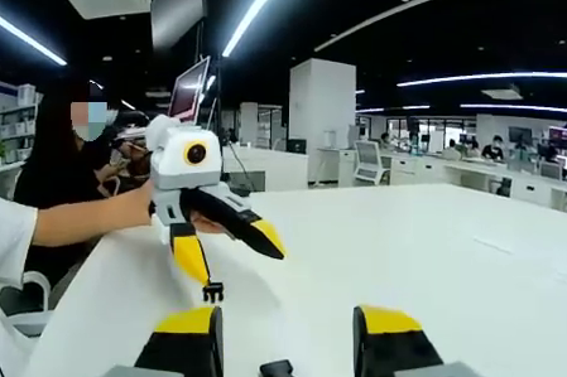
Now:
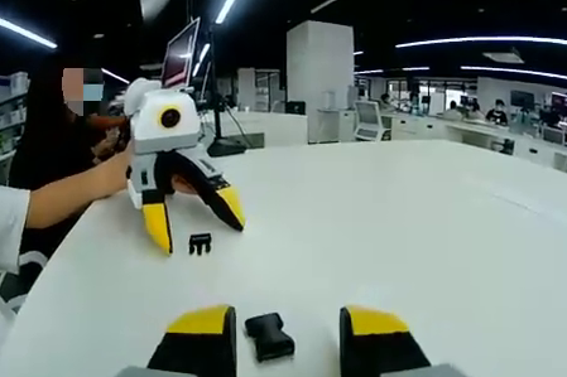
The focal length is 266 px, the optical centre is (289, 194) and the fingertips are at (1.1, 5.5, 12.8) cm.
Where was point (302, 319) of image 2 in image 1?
[312, 364]
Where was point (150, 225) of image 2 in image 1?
[182, 258]
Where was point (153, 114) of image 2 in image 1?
[180, 149]
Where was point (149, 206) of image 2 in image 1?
[181, 238]
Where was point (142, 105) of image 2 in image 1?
[165, 140]
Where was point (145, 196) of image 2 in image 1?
[174, 229]
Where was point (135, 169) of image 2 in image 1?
[160, 204]
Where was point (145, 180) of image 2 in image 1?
[172, 215]
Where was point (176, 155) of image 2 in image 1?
[199, 192]
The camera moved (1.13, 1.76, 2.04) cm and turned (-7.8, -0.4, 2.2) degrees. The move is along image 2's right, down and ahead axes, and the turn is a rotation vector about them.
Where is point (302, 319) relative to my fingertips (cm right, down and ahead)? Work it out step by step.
Match in image 1: (312, 364)
Lens distortion: too large to triangulate
Estimated depth: about 14.3 cm
Right of the camera: about 0.8 cm
Down from the camera: about 7.3 cm
Offset = (right, down, depth) - fingertips = (0.8, 7.3, 14.3) - (1.1, 5.5, 12.8) = (-0.3, 1.8, 1.5) cm
Is that point where the fingertips would close? no
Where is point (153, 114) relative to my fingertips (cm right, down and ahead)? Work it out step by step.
Match in image 1: (180, 149)
Lens distortion: too large to triangulate
Estimated depth: about 23.5 cm
Right of the camera: about -13.7 cm
Down from the camera: about -8.1 cm
Offset = (right, down, depth) - fingertips = (-13.7, -8.1, 23.5) - (1.1, 5.5, 12.8) = (-14.8, -13.6, 10.7) cm
Is that point where the fingertips would close? no
